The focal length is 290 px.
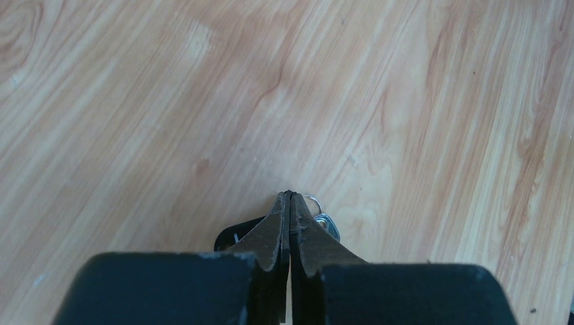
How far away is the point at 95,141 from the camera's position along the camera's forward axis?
5.30 inches

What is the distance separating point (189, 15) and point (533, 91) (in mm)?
242

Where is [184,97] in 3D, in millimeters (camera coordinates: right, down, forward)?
(-54, -34, 147)

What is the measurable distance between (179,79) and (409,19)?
150mm

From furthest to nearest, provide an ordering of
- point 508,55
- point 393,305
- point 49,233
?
point 508,55 > point 49,233 > point 393,305

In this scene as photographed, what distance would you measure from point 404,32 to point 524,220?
15.1 cm

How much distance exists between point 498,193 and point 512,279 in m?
0.06

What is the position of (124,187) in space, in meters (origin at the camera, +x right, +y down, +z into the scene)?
(-0.078, 0.010, 0.136)

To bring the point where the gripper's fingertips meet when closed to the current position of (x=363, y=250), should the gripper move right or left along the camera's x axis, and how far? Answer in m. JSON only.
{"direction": "right", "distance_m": 0.041}

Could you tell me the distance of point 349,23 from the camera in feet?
0.59

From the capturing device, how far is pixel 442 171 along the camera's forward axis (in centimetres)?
18.4

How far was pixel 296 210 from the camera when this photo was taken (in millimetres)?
115

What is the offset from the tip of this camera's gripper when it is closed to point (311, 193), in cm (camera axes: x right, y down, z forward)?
(1.2, -0.2, 1.0)

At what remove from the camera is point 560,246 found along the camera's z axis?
20.3 cm

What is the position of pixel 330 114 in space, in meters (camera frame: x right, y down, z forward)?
(0.022, -0.029, 0.168)

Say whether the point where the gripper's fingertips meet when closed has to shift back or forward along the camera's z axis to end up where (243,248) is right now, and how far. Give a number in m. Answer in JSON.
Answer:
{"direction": "back", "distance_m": 0.068}

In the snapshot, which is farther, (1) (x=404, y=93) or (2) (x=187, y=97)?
(1) (x=404, y=93)

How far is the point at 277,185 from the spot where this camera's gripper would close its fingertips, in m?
0.01

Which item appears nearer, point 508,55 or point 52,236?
point 52,236

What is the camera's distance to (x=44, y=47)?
0.13 meters

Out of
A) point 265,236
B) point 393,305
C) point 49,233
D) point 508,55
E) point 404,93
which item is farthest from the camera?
point 508,55

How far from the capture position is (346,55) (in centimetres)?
17.5

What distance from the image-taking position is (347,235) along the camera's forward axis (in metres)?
0.16

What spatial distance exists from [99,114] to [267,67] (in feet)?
0.28

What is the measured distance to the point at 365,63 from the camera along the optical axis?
17.8cm

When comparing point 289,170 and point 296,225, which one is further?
point 289,170

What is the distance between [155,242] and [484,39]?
0.815 feet
